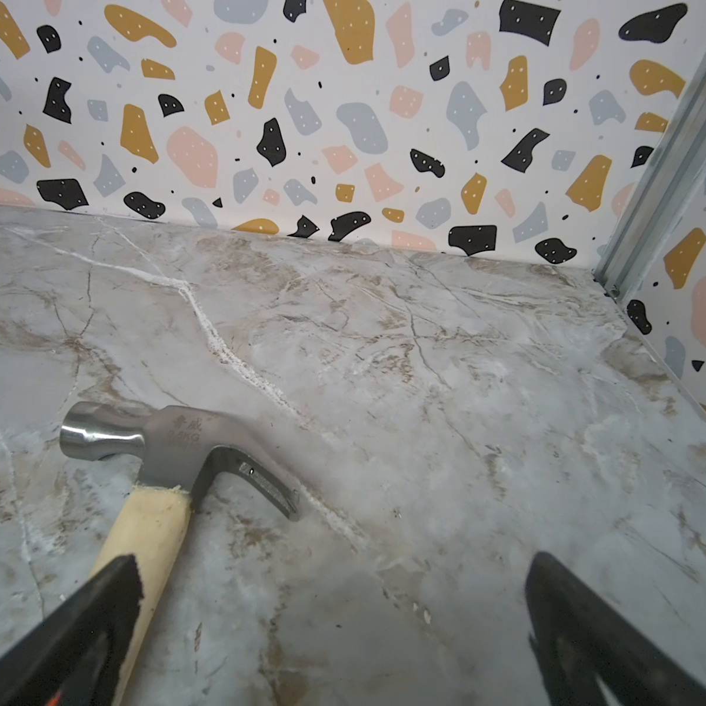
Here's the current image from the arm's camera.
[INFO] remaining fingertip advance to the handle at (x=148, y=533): 5.8 cm.
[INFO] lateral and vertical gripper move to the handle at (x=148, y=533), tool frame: 8.2 cm left, 5.5 cm down.
